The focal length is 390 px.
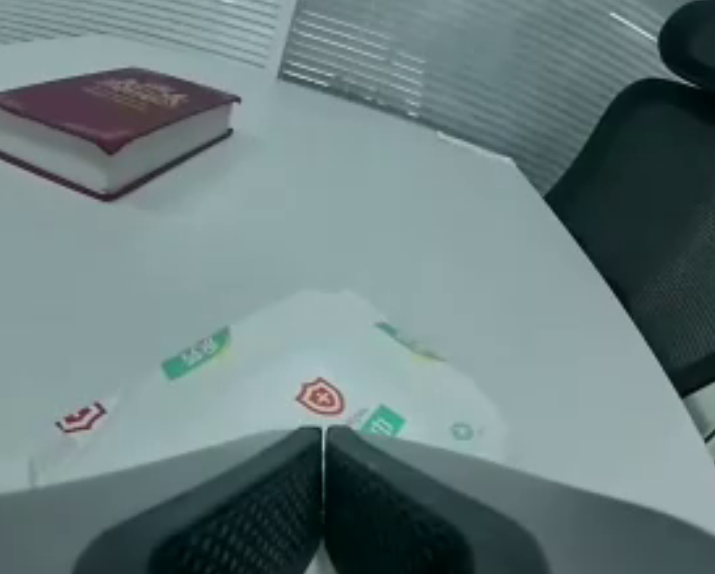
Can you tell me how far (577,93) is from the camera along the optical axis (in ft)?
2.375

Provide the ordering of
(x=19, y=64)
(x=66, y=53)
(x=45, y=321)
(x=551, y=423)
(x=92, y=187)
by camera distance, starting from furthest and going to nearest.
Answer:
(x=66, y=53)
(x=19, y=64)
(x=92, y=187)
(x=551, y=423)
(x=45, y=321)

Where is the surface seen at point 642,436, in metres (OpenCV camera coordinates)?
(0.185, 0.100, 0.226)

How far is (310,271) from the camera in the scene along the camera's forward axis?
0.262 m

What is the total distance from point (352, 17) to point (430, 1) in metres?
0.163

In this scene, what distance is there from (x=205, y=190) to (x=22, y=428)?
0.227 meters

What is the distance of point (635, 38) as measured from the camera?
640 mm

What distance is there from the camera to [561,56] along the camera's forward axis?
688 mm

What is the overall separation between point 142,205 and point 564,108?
0.838 meters

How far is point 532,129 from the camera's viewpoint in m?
0.782

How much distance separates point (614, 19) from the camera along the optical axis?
62.7 cm

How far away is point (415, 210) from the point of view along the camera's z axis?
1.309ft

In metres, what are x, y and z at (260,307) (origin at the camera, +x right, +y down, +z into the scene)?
(-0.054, 0.012, 0.220)

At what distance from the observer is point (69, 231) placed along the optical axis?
8.28 inches

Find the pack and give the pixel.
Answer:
(273, 365)

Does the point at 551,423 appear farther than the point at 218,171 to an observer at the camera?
No

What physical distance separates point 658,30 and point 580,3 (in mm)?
189

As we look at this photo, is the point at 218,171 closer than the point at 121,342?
No
